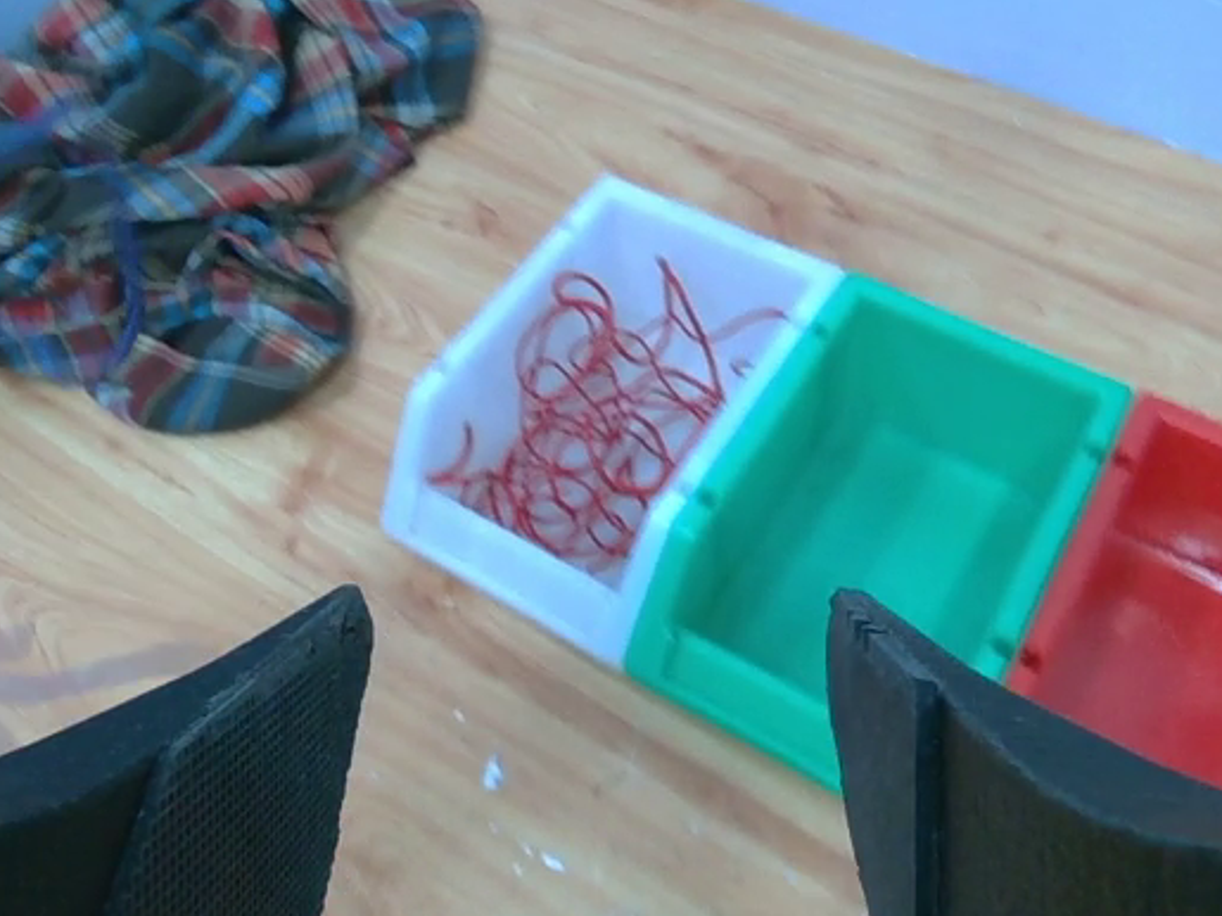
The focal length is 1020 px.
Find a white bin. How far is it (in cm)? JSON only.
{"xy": [625, 226], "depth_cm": 45.6}
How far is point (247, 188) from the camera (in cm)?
49.9
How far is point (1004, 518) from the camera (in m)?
0.444
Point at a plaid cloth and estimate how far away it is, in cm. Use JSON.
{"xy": [247, 70], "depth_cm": 52.8}
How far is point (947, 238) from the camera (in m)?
0.534
